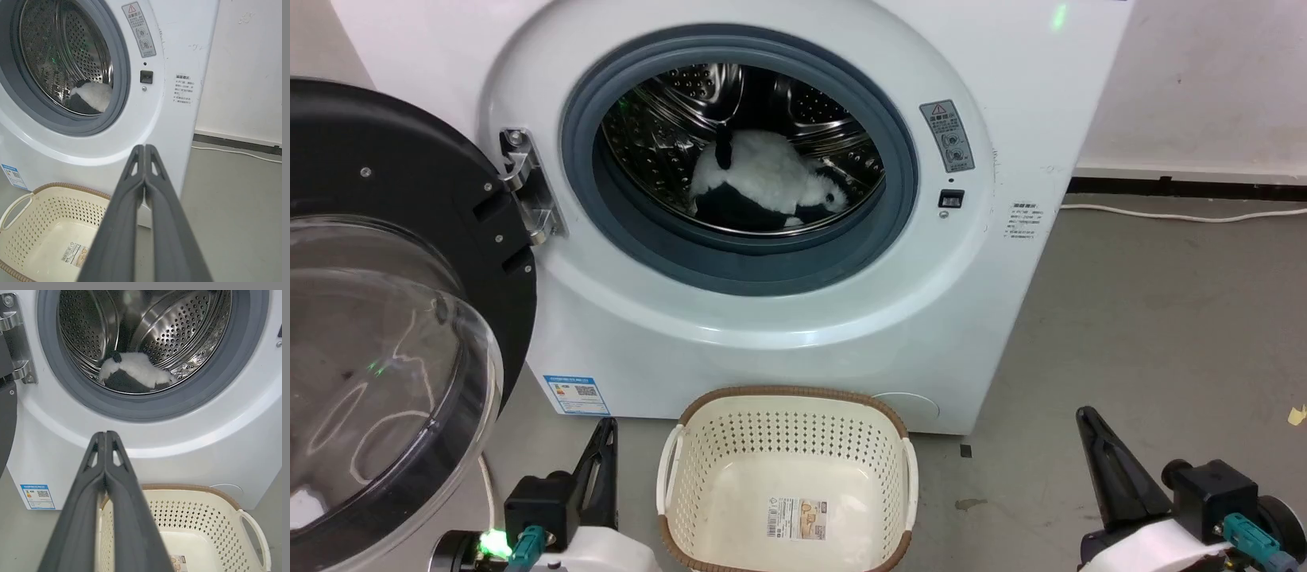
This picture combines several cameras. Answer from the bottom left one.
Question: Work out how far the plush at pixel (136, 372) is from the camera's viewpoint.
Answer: roughly 52.0 cm

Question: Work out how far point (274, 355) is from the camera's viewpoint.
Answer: roughly 38.1 cm

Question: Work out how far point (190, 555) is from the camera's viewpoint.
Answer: roughly 55.4 cm

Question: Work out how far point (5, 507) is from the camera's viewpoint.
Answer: roughly 60.5 cm

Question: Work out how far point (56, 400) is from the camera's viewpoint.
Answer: roughly 39.5 cm

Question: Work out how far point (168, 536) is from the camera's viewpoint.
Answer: roughly 58.1 cm

